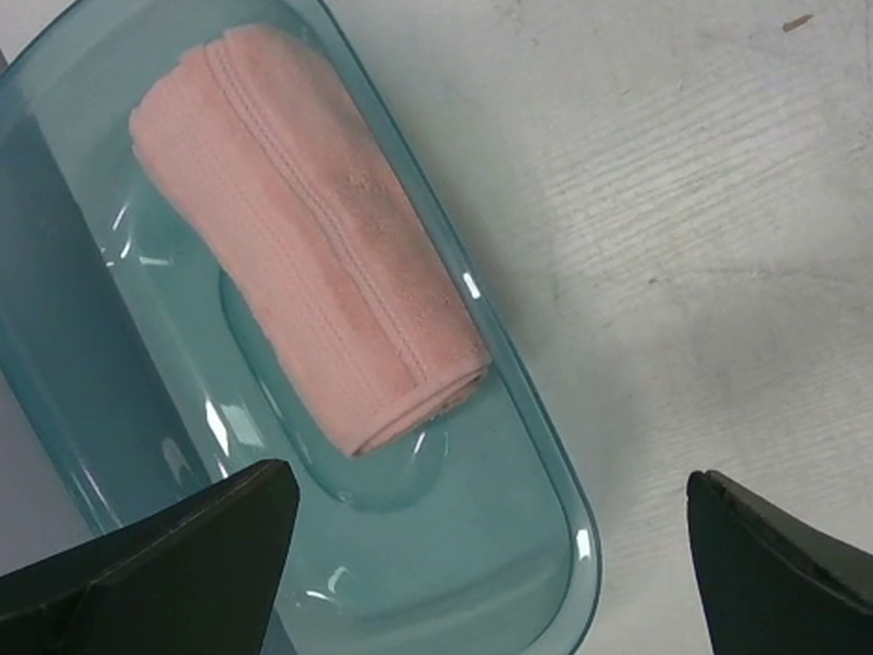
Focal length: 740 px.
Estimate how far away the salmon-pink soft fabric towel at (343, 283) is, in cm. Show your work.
True size ≈ 18.4 cm
Opposite edges: (194, 49), (428, 416)
Size in the image = √((428 - 194)² + (416 - 49)²) = 435 px
Depth = focal length · true size / size in the image = 740 · 18.4 / 435 = 31.3 cm
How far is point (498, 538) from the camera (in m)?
0.398
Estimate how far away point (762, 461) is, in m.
0.352
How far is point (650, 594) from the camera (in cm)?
38.4
